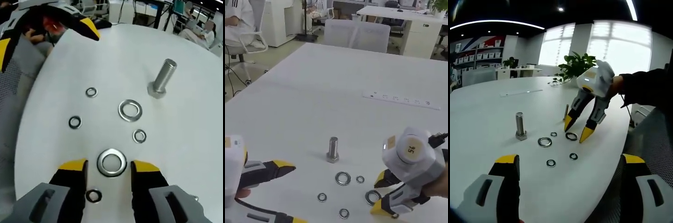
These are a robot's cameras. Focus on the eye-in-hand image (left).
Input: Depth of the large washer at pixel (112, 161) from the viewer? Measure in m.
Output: Its depth is about 0.123 meters.
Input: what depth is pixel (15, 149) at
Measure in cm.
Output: That's 11.6 centimeters.
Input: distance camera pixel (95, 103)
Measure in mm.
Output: The depth is 161 millimeters.
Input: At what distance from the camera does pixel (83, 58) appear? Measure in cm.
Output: 21.4 centimeters, roughly.
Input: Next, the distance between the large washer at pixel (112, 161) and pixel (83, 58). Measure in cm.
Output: approx 20.7 centimeters
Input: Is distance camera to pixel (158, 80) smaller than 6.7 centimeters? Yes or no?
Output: No.
